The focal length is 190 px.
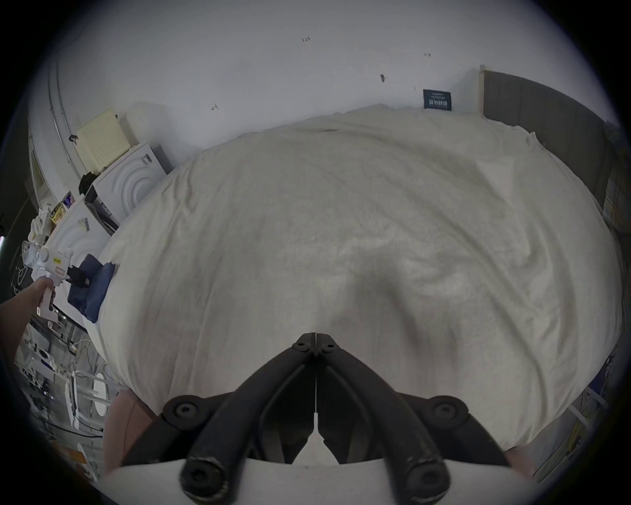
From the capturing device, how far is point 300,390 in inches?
2.79

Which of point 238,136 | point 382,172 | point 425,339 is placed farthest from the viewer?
point 238,136

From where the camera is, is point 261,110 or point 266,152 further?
point 261,110

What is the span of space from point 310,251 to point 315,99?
98.2 cm

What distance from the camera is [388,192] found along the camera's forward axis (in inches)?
10.08

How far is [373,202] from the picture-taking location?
251 mm

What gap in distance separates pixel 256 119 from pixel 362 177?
978mm

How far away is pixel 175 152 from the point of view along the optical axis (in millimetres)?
1043

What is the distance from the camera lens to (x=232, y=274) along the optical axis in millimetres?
231

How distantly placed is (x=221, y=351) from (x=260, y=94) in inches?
45.97

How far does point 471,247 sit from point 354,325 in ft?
0.538

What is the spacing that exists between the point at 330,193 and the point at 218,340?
0.258 metres

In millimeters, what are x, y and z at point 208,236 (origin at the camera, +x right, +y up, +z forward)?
(-186, 29, 293)

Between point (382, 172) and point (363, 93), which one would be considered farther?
point (363, 93)

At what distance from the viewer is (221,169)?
1.690 feet

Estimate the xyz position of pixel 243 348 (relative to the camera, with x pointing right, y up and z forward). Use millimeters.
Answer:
(-76, -101, 170)

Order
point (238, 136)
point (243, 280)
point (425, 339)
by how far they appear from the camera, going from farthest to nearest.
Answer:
1. point (238, 136)
2. point (243, 280)
3. point (425, 339)

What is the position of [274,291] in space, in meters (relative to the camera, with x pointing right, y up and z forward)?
(-0.045, -0.043, 0.204)

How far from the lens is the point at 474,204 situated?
20.2 centimetres

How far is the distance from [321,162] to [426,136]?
29.7 cm

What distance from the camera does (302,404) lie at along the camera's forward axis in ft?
0.232

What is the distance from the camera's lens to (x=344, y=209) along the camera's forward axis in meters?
0.254

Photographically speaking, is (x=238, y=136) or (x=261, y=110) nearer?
(x=261, y=110)
